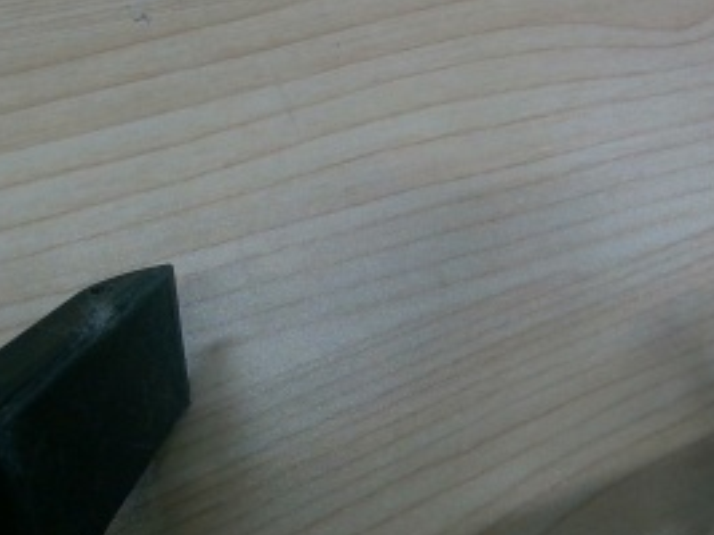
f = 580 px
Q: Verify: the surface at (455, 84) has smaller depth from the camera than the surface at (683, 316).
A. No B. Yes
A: A. No
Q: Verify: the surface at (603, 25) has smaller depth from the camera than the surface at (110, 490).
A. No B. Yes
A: A. No
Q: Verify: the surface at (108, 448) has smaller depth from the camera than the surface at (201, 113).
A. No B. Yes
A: B. Yes
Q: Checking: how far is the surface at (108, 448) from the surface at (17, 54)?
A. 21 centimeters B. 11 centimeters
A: B. 11 centimeters
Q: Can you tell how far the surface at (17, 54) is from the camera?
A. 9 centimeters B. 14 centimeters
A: B. 14 centimeters
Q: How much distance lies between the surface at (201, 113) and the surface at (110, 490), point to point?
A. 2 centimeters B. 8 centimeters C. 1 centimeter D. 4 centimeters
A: B. 8 centimeters
